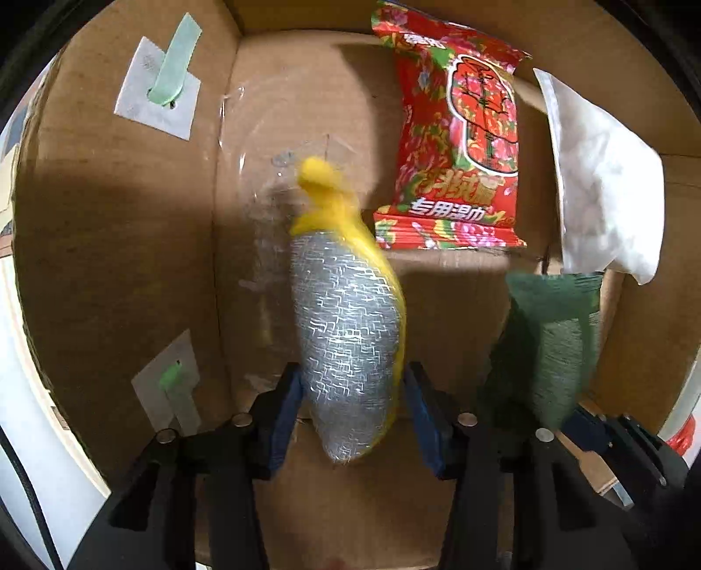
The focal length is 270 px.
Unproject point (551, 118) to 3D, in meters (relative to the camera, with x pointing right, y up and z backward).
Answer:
(0.122, 0.111, -0.103)

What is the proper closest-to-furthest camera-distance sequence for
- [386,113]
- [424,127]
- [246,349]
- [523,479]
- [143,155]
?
[523,479], [143,155], [424,127], [386,113], [246,349]

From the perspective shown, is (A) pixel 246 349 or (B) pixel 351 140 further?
(A) pixel 246 349

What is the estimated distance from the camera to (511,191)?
112 mm

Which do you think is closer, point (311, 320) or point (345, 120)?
point (311, 320)

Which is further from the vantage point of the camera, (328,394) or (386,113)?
(386,113)

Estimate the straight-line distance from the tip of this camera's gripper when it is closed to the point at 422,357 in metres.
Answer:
0.06

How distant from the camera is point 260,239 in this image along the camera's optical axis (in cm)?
14.7

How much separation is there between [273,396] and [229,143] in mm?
140

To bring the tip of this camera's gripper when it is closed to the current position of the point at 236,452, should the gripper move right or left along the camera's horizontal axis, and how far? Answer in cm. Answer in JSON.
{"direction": "left", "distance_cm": 3.2}

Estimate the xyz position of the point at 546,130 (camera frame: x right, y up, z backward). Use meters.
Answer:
(0.146, 0.128, -0.134)

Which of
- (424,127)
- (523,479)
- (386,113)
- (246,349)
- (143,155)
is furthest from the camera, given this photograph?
(246,349)

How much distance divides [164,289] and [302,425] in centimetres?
12.6

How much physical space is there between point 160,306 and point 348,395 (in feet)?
0.31

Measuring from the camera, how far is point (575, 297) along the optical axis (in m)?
0.08

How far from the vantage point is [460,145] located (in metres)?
0.10

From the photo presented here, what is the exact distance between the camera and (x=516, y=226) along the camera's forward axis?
0.500 feet

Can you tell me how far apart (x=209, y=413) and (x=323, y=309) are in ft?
0.41

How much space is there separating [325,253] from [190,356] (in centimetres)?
10.7

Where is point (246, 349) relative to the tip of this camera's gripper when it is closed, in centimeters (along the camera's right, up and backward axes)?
(-7.2, 0.1, -3.6)

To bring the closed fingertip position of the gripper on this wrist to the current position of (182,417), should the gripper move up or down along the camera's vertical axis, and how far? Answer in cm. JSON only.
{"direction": "down", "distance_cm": 3.0}

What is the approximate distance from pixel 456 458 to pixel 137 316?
0.13 m

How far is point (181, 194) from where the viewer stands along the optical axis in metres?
0.10

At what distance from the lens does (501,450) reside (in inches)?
2.50

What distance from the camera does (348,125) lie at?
0.429ft

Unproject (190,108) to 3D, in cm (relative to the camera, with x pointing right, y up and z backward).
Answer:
(-8.1, 9.4, -8.9)

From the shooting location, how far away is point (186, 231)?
11.6 cm
